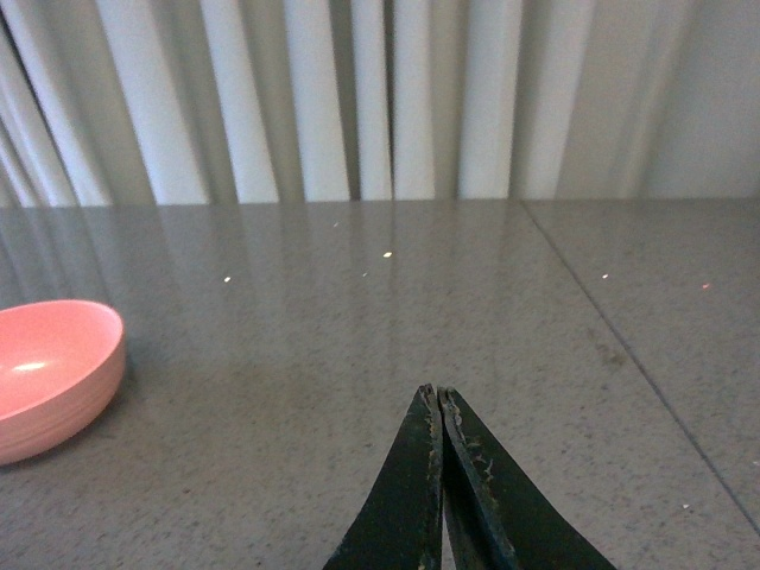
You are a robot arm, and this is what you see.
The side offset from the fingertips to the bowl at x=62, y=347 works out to 26 centimeters left.
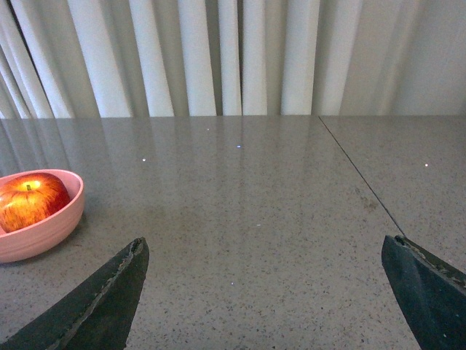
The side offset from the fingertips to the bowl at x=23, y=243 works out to 22 centimeters left.
